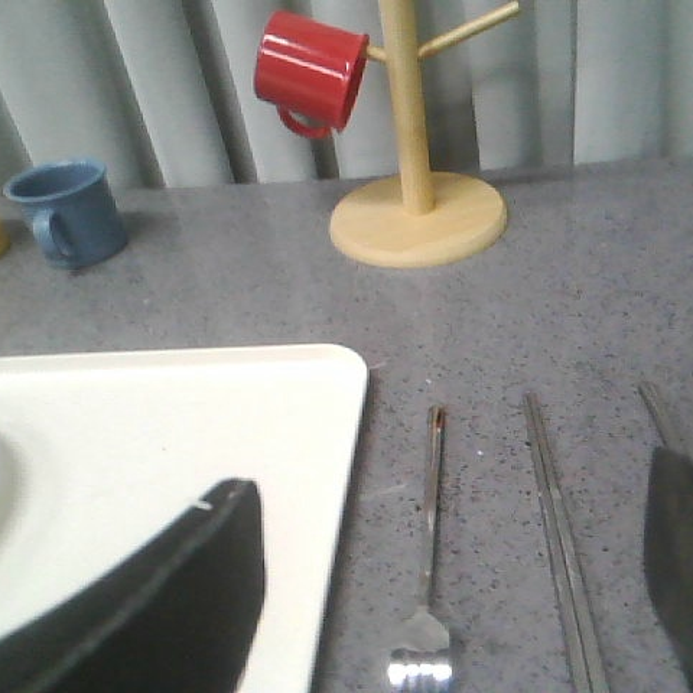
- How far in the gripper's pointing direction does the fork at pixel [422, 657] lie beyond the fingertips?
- 0.135 m
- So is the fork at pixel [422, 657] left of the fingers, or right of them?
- Left
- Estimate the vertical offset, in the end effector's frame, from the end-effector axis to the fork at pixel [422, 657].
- 0.163 m down
